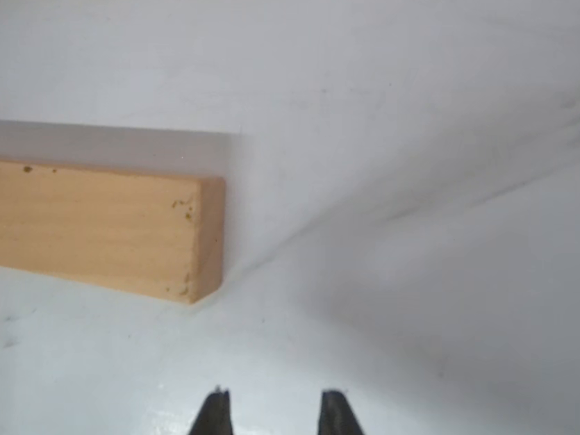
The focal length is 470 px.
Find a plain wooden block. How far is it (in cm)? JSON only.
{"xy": [126, 231], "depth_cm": 12.0}
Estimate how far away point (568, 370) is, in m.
0.099
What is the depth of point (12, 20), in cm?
15.4
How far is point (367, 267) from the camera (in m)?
0.113
